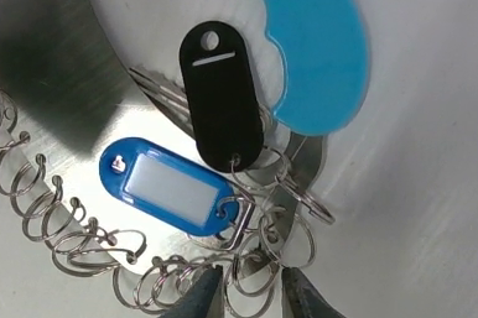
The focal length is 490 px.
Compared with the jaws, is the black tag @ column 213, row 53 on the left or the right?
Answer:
The black tag @ column 213, row 53? left.
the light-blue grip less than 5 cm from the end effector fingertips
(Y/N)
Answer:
N
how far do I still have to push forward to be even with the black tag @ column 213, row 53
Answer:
Estimated 5.6 cm.
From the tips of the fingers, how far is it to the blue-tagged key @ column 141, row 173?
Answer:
5.2 cm from the fingertips.
